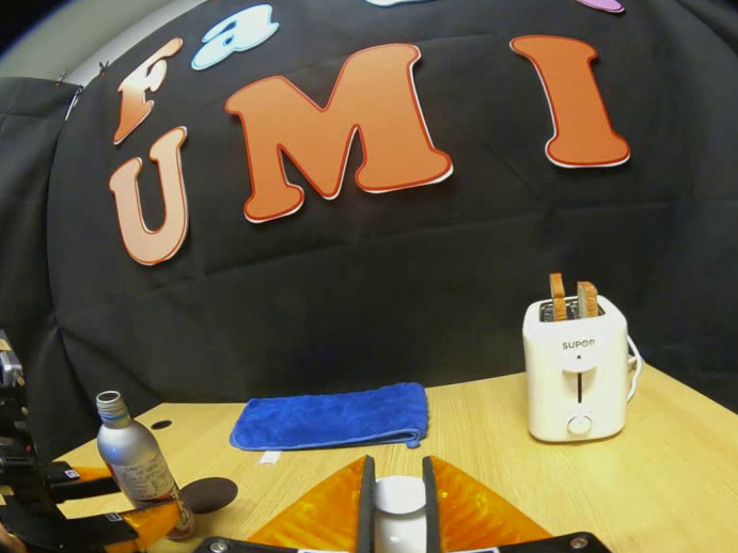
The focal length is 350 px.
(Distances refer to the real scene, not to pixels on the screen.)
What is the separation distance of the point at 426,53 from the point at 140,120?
0.683 m

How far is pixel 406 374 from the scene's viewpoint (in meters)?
0.591

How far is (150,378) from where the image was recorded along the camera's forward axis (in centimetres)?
74.4

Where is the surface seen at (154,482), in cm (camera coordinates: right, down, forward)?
(-19.3, 19.2, 19.8)

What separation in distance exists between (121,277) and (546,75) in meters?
1.025

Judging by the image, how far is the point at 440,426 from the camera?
44.6 cm

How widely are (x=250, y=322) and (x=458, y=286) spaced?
1.304 ft

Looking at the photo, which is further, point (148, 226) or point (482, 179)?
point (148, 226)

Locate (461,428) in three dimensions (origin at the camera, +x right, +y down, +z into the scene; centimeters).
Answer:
(13.0, 24.2, 42.3)

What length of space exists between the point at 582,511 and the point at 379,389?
442 millimetres

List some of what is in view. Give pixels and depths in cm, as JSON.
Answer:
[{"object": "white toaster", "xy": [575, 381], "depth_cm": 29.8}, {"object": "folded blue towel", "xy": [333, 419], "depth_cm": 50.5}, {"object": "dark round coaster", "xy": [210, 494], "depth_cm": 32.7}, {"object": "teacup lid", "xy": [402, 493], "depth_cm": 10.7}]

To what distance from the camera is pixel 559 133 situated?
43.9cm

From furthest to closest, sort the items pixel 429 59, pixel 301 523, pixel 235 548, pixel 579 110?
pixel 429 59, pixel 579 110, pixel 301 523, pixel 235 548

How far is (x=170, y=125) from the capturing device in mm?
600

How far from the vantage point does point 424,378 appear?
0.587m

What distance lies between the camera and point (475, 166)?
49.1cm

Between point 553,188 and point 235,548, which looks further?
point 553,188

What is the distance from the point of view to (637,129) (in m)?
0.388
